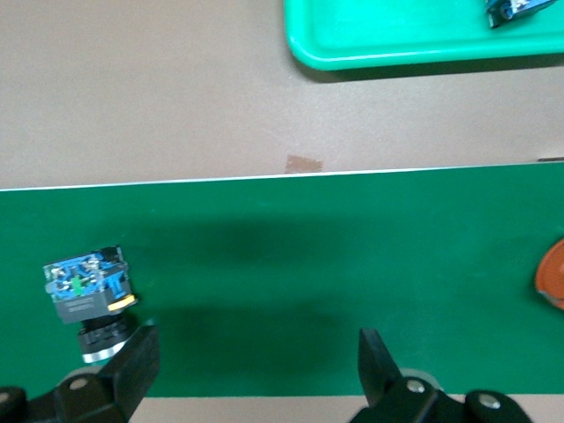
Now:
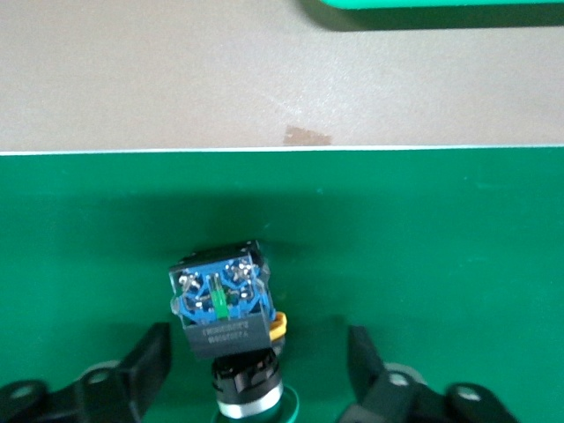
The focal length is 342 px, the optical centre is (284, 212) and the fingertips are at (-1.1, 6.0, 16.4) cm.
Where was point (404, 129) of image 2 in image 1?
[379, 154]
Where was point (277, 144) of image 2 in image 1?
[281, 169]
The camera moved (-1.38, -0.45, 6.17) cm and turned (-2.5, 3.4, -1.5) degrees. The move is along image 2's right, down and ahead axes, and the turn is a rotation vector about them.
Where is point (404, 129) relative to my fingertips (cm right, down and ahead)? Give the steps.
In image 1: (379, 154)
Lens distortion: small
Without the rotation = (379, 154) rotated by (2.5, -3.4, 1.5) degrees = (360, 142)
Parallax in x = 360 - 404 = -44 px
Pixels from centre = 360 - 284 = 76 px
Depth = (focal length * move right - pixels from centre * move ahead) / parallax = (342 * (-1.38) - 76 * 6.17) / (-44) = (-471.96 - 468.92) / (-44) = -940.88 / (-44) = 21.4 cm
Right of the camera = (x - centre x) * depth / focal length = (404 - 284) * 21.4 / 342 = 7.5 cm
Down from the camera = (y - centre y) * depth / focal length = (129 - 212) * 21.4 / 342 = -5.2 cm
Offset = (right, down, depth) - fingertips = (7.5, -5.2, 21.4) - (-1.1, 6.0, 16.4) = (8.6, -11.2, 5.0) cm
Would the fingertips close on that exact spot? no
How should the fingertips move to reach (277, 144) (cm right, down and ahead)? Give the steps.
In image 1: (281, 169)
Lens distortion: small
Without the rotation = (281, 169) rotated by (2.5, -3.4, 1.5) degrees = (262, 153)
Parallax in x = 262 - 277 = -15 px
Pixels from centre = 262 - 284 = -22 px
Depth = (focal length * move right - pixels from centre * move ahead) / parallax = (342 * (-1.38) - (-22) * 6.17) / (-15) = (-471.96 - (-135.74)) / (-15) = -336.22 / (-15) = 22.4 cm
Right of the camera = (x - centre x) * depth / focal length = (277 - 284) * 22.4 / 342 = -0.5 cm
Down from the camera = (y - centre y) * depth / focal length = (144 - 212) * 22.4 / 342 = -4.5 cm
Offset = (right, down, depth) - fingertips = (-0.5, -4.5, 22.4) - (-1.1, 6.0, 16.4) = (0.6, -10.5, 6.0) cm
Would the fingertips close on that exact spot? no
